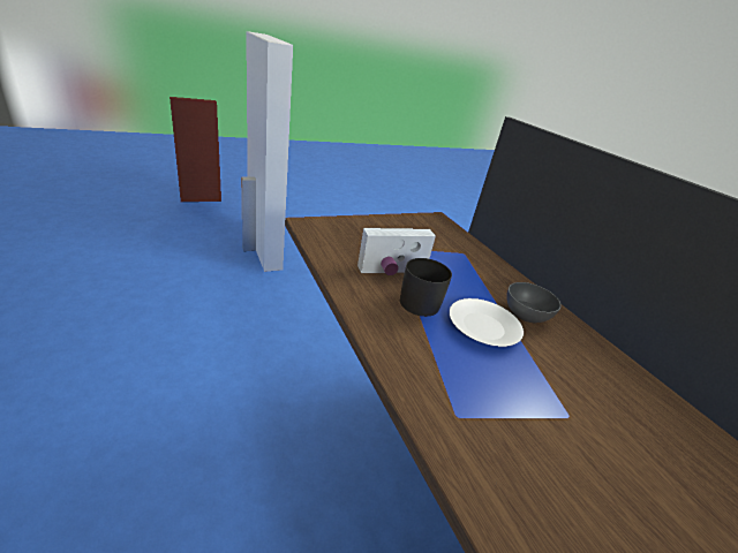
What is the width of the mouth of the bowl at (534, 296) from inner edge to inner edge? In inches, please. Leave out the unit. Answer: 4.4
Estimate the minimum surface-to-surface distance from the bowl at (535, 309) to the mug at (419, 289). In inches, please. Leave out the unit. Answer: 5.8
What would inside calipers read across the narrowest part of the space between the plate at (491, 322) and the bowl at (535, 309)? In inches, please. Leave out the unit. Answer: 0.4
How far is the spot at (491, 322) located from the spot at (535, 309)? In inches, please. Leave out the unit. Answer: 5.5
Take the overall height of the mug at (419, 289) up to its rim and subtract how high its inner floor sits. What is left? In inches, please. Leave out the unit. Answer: 3.3
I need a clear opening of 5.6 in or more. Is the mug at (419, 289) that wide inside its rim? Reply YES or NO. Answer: NO.
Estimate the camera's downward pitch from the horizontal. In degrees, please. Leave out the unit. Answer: 32
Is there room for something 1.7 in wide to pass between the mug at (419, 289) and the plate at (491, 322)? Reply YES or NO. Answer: NO.
